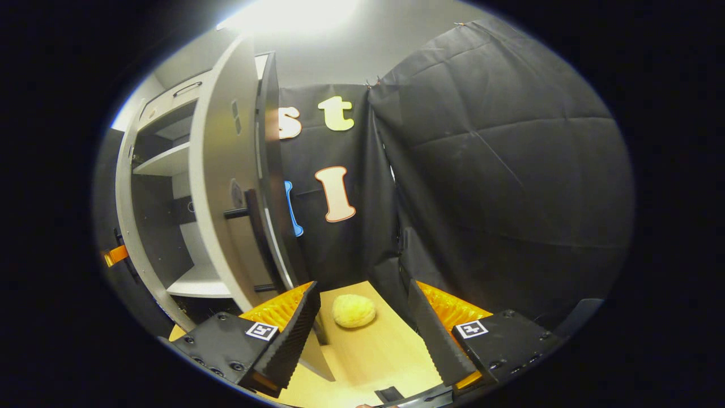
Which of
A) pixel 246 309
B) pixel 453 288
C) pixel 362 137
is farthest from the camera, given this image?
pixel 362 137

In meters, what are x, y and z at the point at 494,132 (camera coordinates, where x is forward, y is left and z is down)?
(0.401, -0.398, -0.260)

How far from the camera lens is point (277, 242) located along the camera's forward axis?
342mm

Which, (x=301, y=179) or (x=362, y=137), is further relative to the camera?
(x=362, y=137)

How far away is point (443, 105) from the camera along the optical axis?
542 millimetres

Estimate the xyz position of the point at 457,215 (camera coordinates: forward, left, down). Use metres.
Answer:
(0.681, -0.388, 0.033)

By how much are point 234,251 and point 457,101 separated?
745mm

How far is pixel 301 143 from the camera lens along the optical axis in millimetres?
859

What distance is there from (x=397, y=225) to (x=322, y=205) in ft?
1.546

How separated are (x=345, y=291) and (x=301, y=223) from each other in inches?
17.57

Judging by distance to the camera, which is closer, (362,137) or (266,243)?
(266,243)

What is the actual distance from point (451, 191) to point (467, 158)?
0.588 feet

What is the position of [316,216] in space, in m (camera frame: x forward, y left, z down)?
(0.897, 0.236, 0.047)

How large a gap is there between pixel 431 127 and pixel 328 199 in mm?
628

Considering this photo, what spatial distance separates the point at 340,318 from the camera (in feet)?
1.758

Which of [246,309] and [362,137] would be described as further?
[362,137]

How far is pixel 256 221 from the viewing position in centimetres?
15.1

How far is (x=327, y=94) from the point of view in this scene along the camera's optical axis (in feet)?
3.010

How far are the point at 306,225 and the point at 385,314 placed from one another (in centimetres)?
59.3

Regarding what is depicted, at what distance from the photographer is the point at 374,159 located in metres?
1.039

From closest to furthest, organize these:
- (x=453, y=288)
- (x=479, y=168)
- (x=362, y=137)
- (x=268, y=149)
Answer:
(x=268, y=149) → (x=479, y=168) → (x=453, y=288) → (x=362, y=137)

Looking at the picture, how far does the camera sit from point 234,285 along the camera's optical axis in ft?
0.394

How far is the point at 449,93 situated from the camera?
0.492 meters
